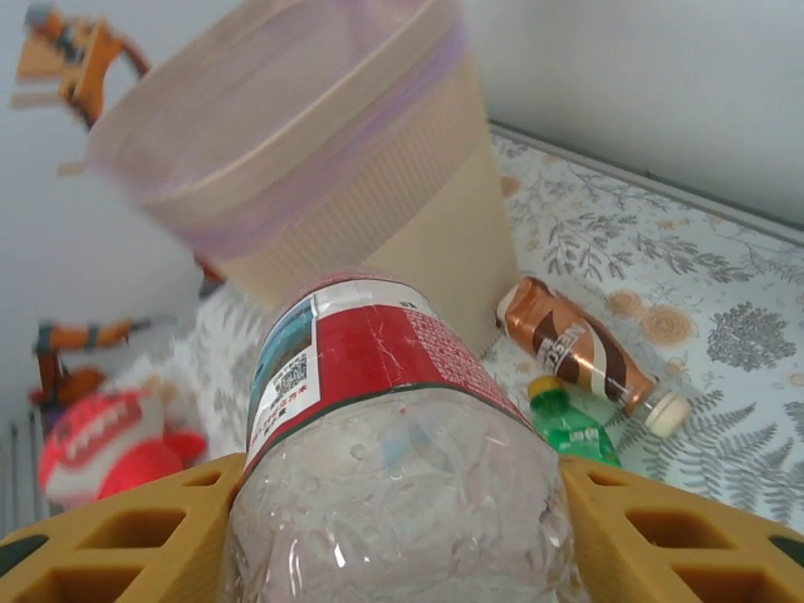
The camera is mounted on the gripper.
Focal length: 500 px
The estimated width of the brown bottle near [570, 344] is 5 cm.
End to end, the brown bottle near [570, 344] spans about 16 cm.
